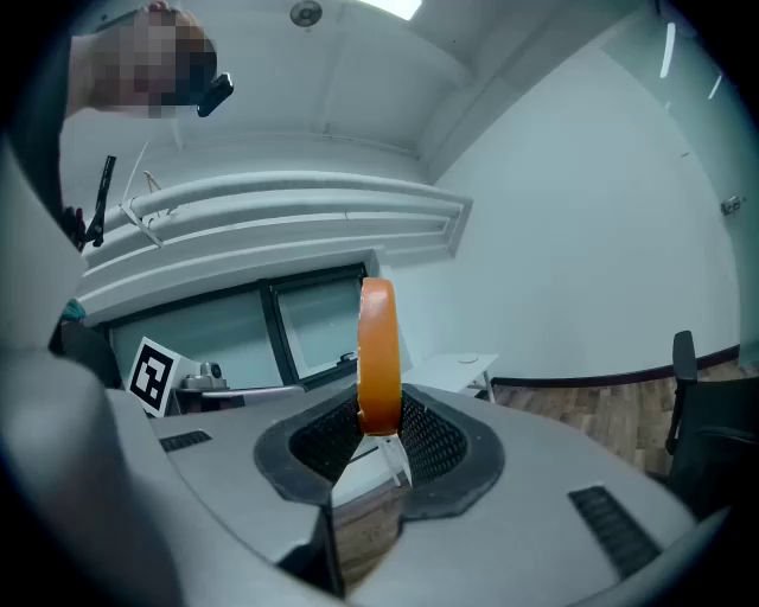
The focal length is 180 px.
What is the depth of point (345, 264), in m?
1.59
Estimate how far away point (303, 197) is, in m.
0.96
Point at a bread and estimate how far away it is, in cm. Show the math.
Pixel: (377, 350)
Edge pixels: (358, 356), (400, 356)
Span in pixels = 400 - 358 = 42 px
Physical span ≈ 2.3 cm
Distance from the camera = focal length × physical span / span in pixels = 180 × 2.3 / 42 = 9.9 cm
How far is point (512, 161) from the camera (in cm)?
105.6
